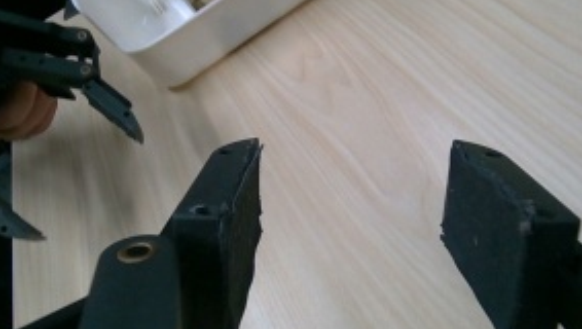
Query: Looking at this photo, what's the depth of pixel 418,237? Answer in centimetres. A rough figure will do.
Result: approximately 22 centimeters
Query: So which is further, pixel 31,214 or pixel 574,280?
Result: pixel 31,214
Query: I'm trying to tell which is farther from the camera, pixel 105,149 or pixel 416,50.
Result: pixel 105,149
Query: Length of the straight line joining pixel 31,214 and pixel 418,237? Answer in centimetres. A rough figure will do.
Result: approximately 28 centimeters
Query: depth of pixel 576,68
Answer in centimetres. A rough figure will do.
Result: approximately 23 centimeters
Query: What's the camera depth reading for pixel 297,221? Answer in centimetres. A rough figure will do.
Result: approximately 25 centimeters
